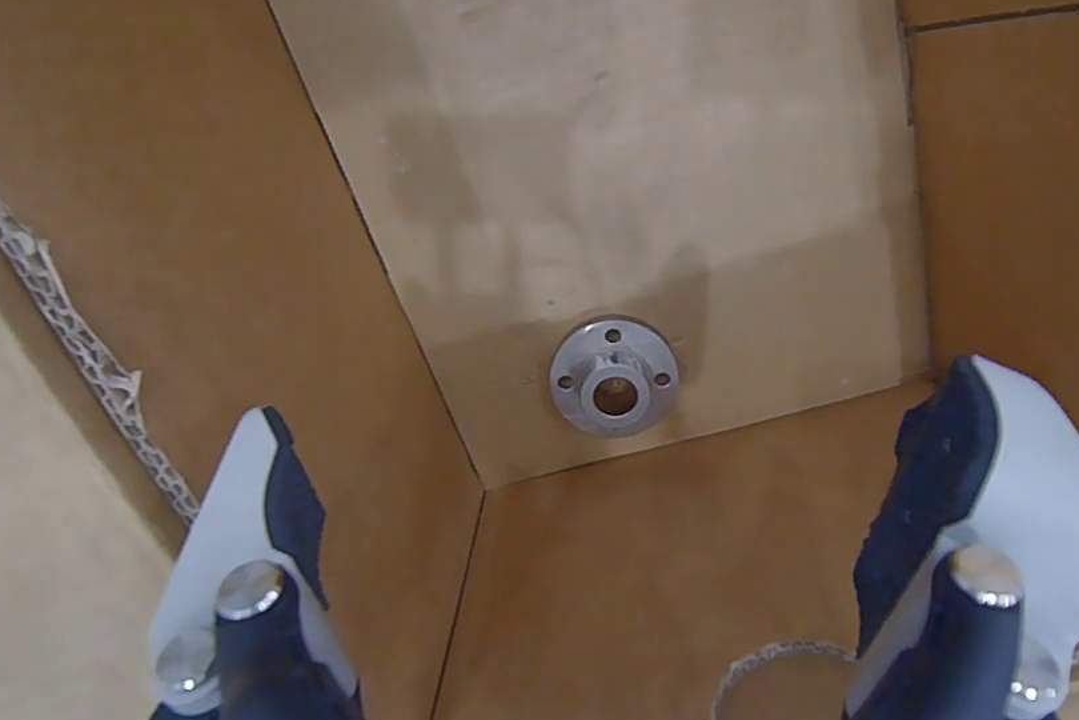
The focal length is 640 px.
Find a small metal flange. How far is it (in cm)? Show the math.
Pixel: (614, 371)
Endpoints: (549, 377), (678, 377)
Size in pixels = 678 - 549 = 129 px
True size ≈ 5.6 cm
Distance from the camera = focal length * true size / size in pixels = 640 * 5.6 / 129 = 27.8 cm
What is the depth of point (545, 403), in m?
0.287
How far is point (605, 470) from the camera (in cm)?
29.4
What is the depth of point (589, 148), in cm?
24.2
